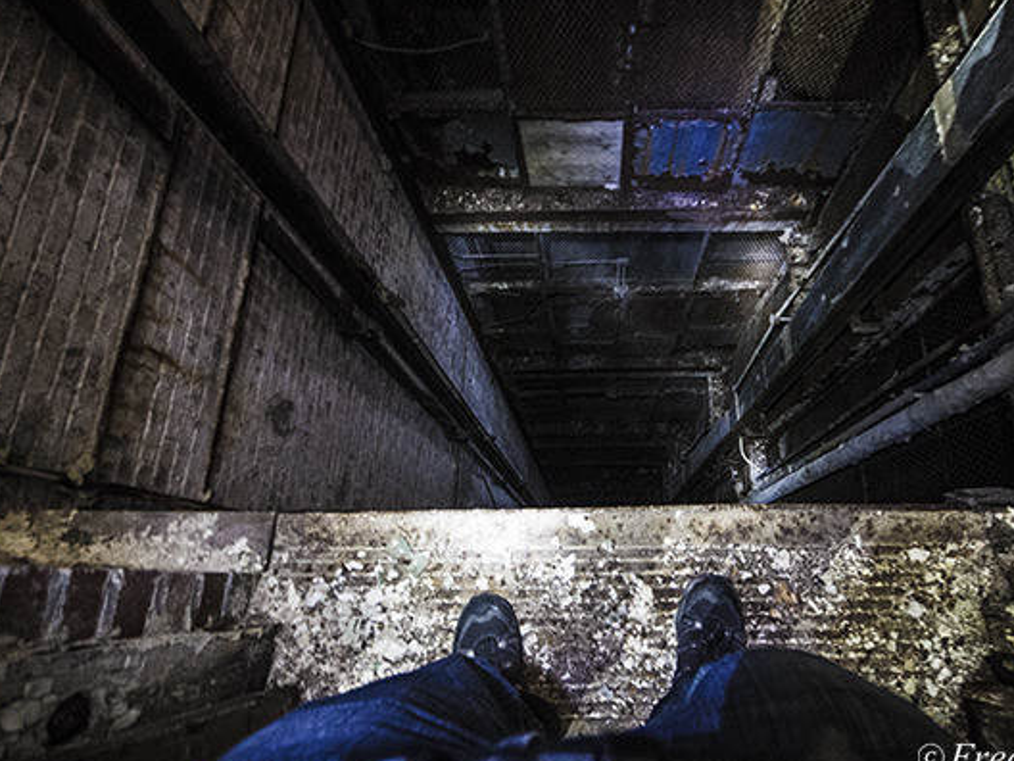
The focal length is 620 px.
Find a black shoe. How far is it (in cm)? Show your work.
Position in the image: (707, 623)
Endpoints: (692, 671), (723, 577)
Span in pixels = sqrt((723 - 692)^2 + (671 - 577)^2) = 99 px
Real span: about 19.9 cm
Distance = focal length * real span / span in pixels = 620 * 19.9 / 99 = 124.6 cm
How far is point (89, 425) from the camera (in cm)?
127.6
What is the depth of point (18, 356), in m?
1.15
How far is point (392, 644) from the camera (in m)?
1.33
